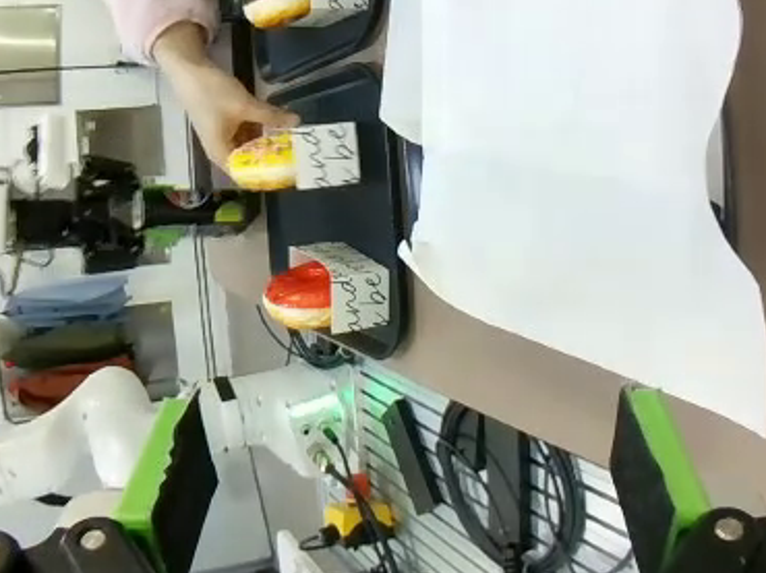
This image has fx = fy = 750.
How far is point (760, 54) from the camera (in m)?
0.302
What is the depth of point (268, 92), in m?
0.855
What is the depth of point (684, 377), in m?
0.308
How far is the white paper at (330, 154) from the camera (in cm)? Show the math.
Real span ≈ 5.3 cm
Endpoints: (295, 158), (357, 152)
Span in pixels = sqrt((357 - 295)^2 + (158 - 152)^2) = 62 px
Distance from the camera = focal length * real span / span in pixels = 750 * 5.3 / 62 = 64.1 cm
